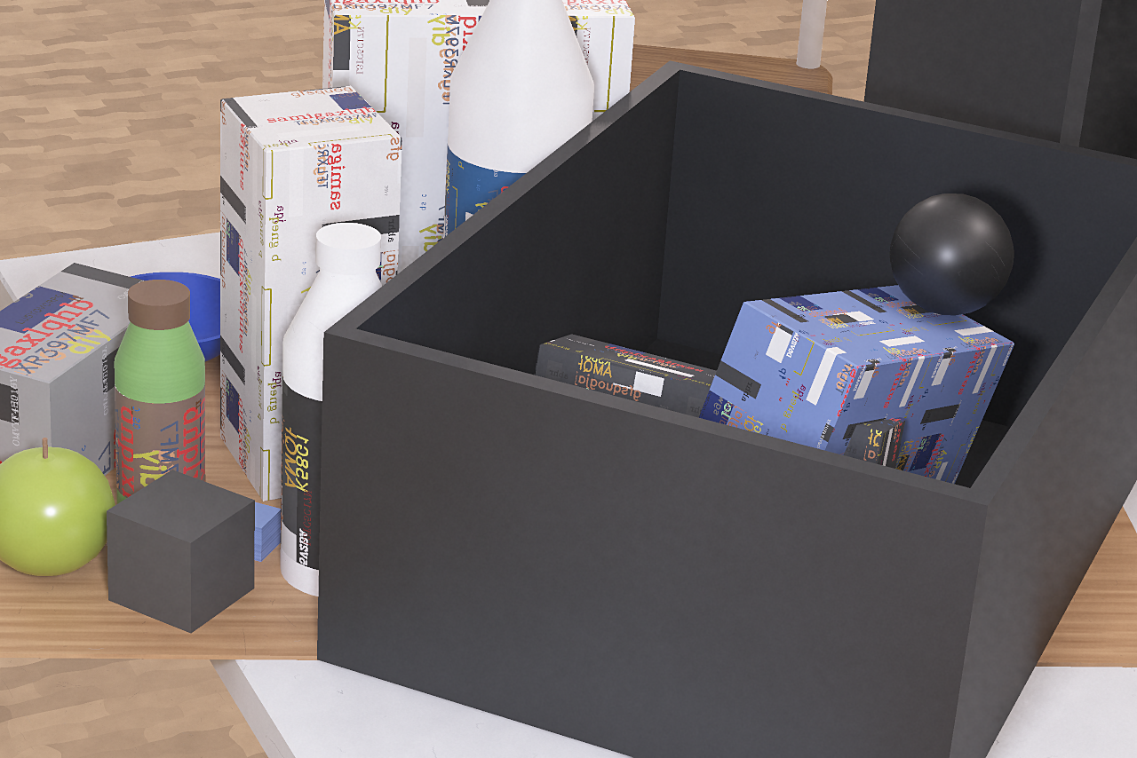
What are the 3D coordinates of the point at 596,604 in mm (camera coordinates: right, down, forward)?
(12, 98, 1154)

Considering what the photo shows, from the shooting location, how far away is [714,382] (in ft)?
4.15

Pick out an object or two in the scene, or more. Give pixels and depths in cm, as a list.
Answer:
- bottle (158,390): 129.1 cm
- cube (180,550): 122.9 cm

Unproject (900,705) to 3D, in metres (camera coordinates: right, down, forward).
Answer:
(0.139, 0.136, 1.109)

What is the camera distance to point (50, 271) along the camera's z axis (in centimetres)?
159.3

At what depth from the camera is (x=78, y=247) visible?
11.976ft

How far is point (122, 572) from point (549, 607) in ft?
0.73

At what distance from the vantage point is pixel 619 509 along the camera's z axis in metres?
1.13

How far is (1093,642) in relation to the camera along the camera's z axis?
1.29m

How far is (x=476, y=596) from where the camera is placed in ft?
3.87

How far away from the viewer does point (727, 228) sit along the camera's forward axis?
1.50 metres

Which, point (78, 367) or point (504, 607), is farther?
point (78, 367)

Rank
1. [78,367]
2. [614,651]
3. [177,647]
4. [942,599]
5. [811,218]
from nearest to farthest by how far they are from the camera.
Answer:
[942,599] < [614,651] < [177,647] < [78,367] < [811,218]

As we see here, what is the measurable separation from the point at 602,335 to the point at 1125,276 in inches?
12.51

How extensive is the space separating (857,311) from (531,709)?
0.26 meters

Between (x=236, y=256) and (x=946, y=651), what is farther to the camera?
(x=236, y=256)

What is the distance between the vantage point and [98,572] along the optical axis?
50.77 inches

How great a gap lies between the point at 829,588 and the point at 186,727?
1.65 m
